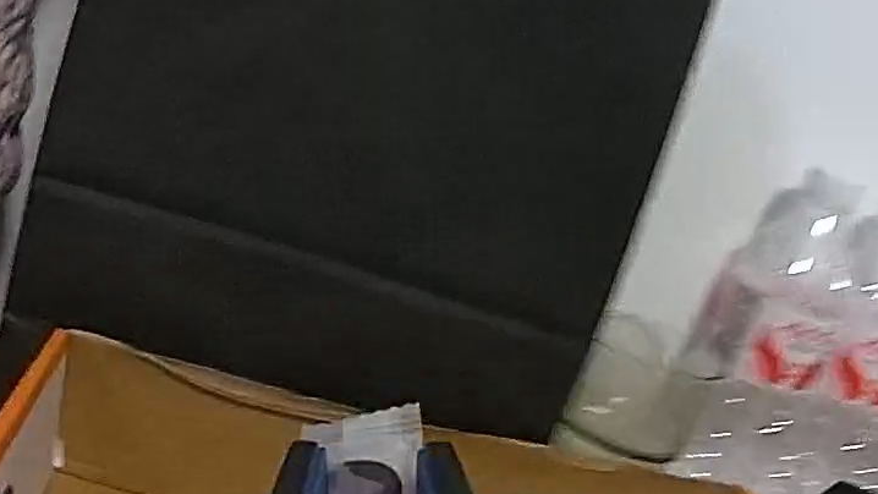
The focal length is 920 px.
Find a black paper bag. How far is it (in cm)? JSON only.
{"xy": [369, 80], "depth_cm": 36.9}
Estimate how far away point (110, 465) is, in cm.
38.4
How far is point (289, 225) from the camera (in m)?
0.381
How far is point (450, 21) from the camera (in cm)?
36.4
